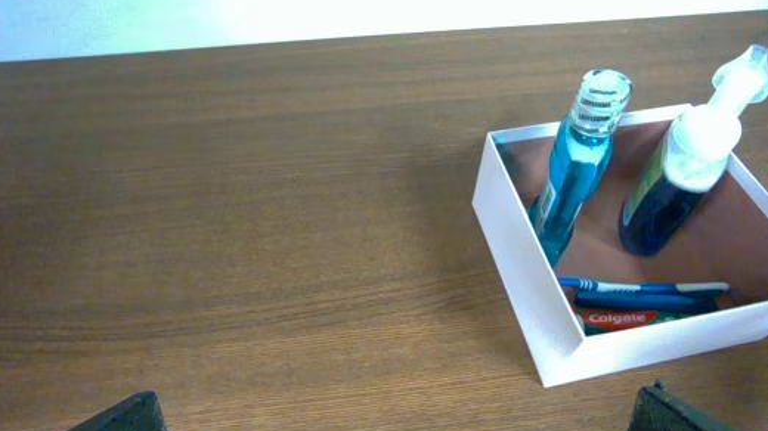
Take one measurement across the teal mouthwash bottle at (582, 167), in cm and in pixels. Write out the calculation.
Actual size ≈ 3.7 cm
Edge pixels: (551, 156), (601, 174)
Size in pixels = √((601 − 551)² + (174 − 156)²) = 53 px
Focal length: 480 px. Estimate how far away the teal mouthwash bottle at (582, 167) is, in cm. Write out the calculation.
Distance = focal length × actual size / size in pixels = 480 × 3.7 / 53 = 33.5 cm
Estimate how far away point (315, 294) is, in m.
0.415
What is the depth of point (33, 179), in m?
0.487
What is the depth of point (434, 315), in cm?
40.5
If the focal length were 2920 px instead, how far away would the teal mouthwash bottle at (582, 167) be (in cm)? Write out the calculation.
Distance = focal length × actual size / size in pixels = 2920 × 3.7 / 53 = 203.8 cm
